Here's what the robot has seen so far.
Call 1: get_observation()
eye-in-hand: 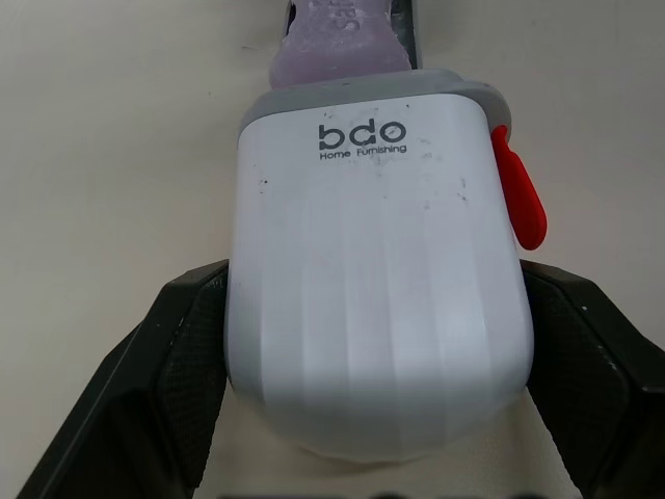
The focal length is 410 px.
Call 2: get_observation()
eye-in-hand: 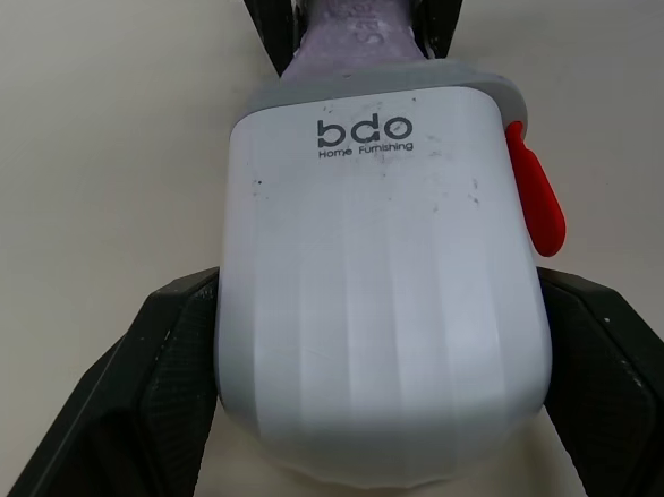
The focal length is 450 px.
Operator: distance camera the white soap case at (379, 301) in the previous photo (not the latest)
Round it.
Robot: 7 centimeters.
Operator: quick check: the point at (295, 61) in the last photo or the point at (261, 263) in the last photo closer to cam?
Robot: The point at (261, 263) in the last photo.
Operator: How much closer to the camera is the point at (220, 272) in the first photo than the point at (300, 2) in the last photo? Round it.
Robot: 5 centimeters.
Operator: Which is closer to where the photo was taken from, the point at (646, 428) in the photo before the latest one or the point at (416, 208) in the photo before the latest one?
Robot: The point at (646, 428) in the photo before the latest one.
